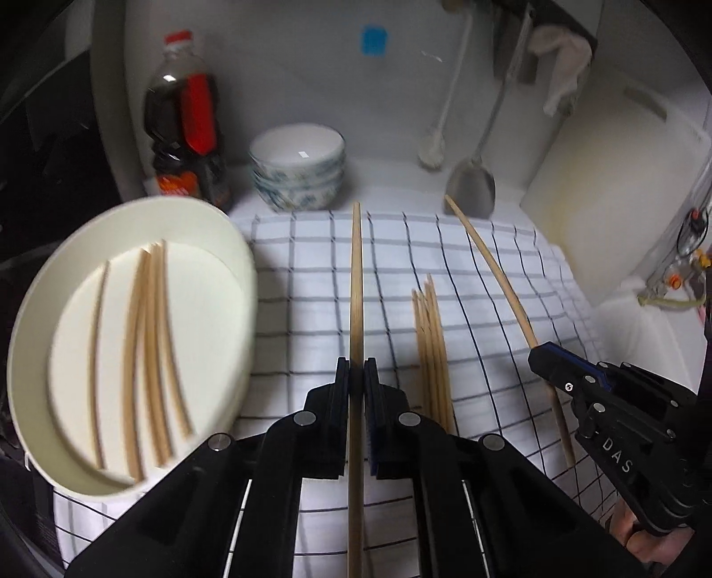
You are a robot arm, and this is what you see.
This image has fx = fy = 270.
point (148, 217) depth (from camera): 0.232m.
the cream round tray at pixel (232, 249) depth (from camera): 0.222m.
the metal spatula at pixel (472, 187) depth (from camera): 0.352m.
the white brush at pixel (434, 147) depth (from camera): 0.372m.
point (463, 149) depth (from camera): 0.387m.
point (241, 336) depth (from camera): 0.151m.
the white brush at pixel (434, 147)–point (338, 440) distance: 0.429m.
